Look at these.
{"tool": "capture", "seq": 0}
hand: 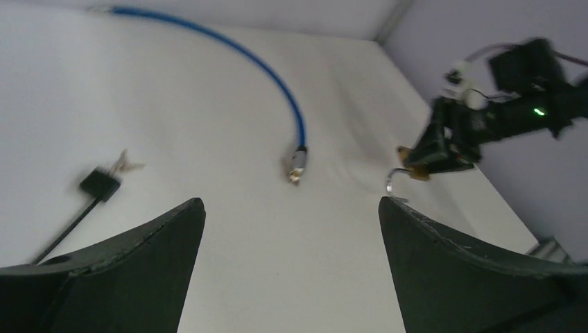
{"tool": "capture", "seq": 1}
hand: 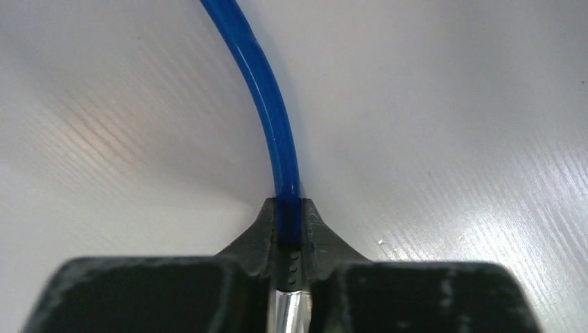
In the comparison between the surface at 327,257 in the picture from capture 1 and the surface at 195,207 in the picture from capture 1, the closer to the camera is the surface at 327,257 in the picture from capture 1.
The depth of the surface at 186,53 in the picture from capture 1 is 12.1 cm.
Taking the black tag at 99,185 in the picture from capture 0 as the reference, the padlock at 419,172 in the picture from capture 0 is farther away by 16.1 cm.
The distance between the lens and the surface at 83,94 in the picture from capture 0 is 42.8 cm.
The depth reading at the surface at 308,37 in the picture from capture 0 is 78.6 cm.
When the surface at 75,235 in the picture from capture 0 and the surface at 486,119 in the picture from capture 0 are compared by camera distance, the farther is the surface at 486,119 in the picture from capture 0.
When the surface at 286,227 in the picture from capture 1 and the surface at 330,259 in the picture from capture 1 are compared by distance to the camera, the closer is the surface at 330,259 in the picture from capture 1.
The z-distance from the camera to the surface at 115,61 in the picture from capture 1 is 12.0 cm.
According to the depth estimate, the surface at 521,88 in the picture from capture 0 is 37.3 cm from the camera.
